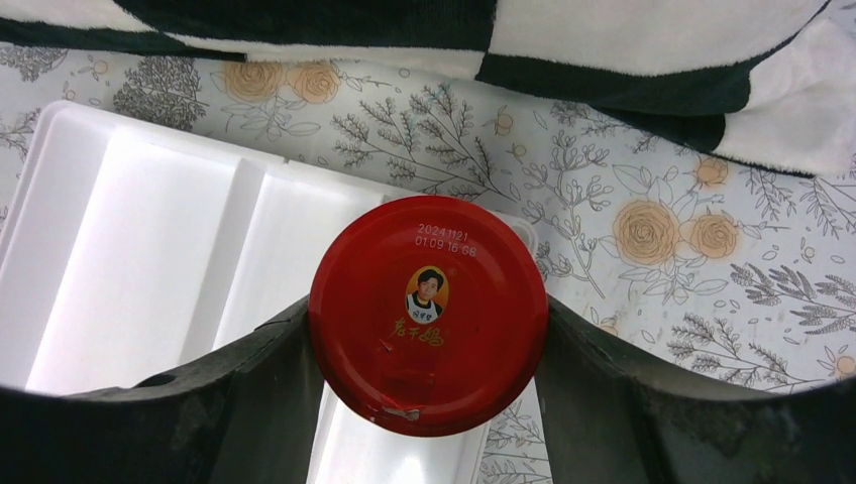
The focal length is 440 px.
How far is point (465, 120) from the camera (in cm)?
26.7
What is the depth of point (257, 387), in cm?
8.3
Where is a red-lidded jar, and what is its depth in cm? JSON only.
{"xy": [429, 296], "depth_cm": 11.6}
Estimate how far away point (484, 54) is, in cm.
19.8
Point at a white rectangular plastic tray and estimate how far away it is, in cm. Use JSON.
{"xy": [218, 219], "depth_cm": 26.4}
